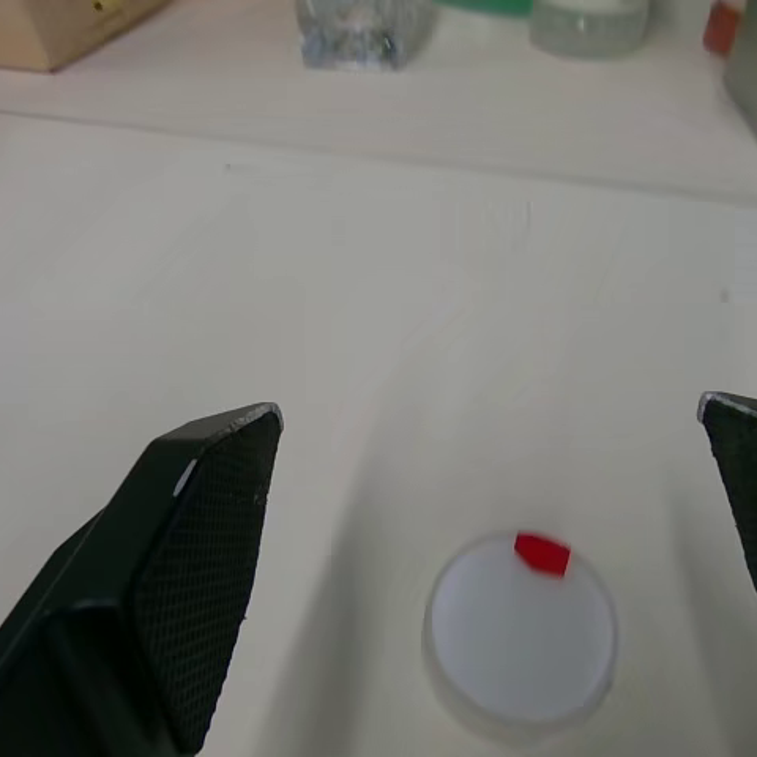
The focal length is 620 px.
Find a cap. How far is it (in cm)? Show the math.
Pixel: (521, 633)
Endpoints: (425, 630), (617, 630)
Span in pixels = 617 - 425 = 192 px
Real span ~ 3.7 cm
Distance from the camera = focal length * real span / span in pixels = 620 * 3.7 / 192 = 11.9 cm
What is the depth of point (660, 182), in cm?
25.3
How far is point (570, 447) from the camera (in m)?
0.161
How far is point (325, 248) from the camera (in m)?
0.219
